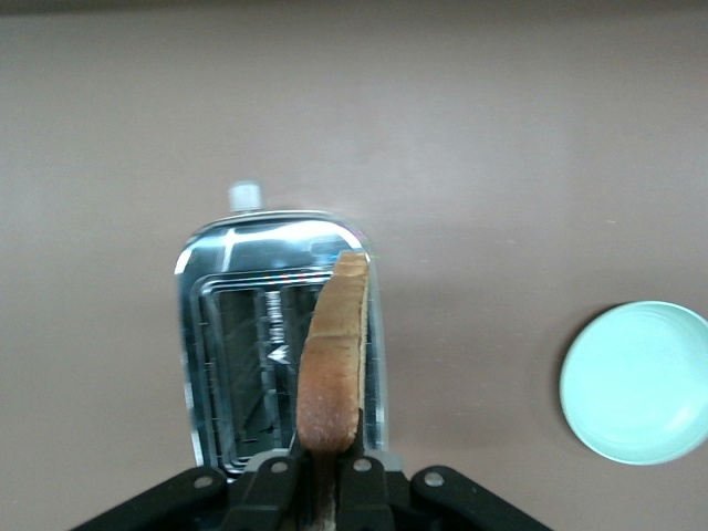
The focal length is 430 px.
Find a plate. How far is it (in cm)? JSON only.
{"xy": [635, 367], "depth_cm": 51.5}
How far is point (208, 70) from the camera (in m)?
0.485
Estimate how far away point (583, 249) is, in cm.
50.7
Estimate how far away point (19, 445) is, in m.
0.526
